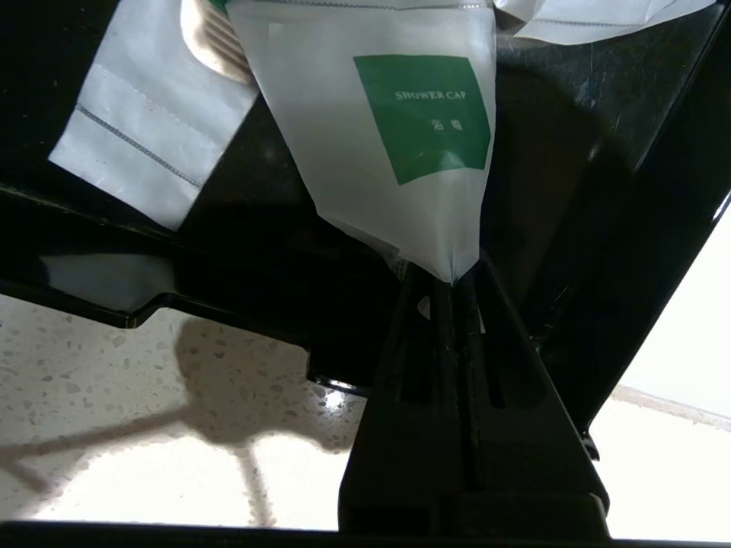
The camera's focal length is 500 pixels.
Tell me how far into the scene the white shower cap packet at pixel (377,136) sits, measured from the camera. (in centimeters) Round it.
12

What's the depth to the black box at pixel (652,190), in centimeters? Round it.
14

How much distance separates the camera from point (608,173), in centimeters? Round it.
14

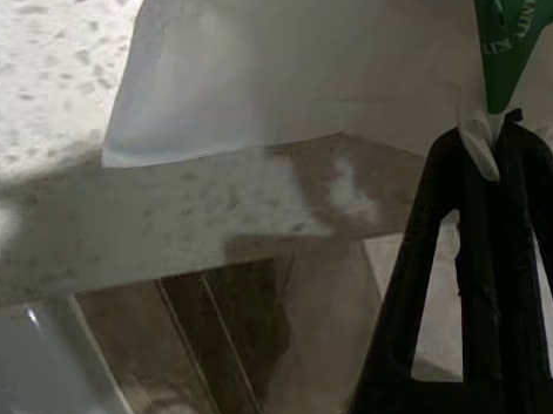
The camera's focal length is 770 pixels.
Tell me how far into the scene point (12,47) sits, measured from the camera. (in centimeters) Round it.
19

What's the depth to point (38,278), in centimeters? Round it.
22

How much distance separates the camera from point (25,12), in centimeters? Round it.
18

